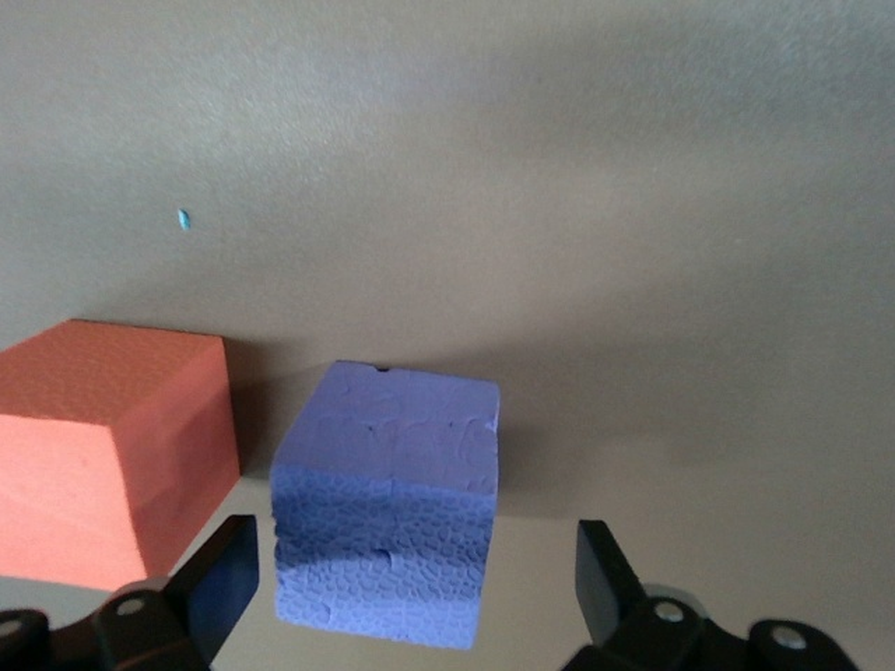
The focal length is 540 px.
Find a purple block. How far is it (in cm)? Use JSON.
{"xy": [383, 474], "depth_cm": 14.0}
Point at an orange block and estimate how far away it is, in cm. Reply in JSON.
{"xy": [119, 460], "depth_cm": 14.4}
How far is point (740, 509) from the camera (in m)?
0.199
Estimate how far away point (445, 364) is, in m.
0.188
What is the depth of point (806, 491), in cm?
19.4
